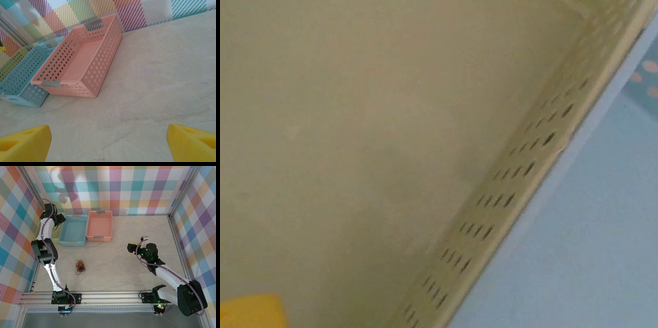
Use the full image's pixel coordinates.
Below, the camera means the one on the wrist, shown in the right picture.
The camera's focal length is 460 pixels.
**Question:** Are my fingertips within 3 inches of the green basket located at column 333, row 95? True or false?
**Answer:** false

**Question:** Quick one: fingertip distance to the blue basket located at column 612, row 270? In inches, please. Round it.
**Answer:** 7 inches

